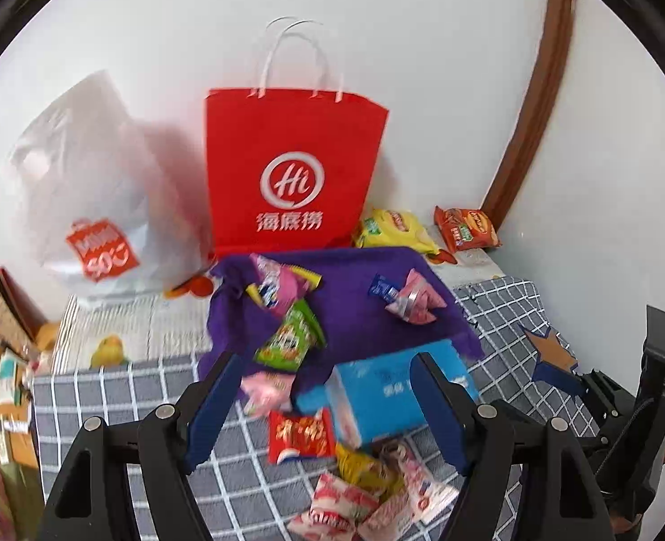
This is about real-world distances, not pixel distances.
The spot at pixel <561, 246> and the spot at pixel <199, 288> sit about 77.5 centimeters from each other.
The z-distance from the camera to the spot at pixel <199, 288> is 38.5 centimeters.
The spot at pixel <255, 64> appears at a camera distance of 30.1 centimeters.
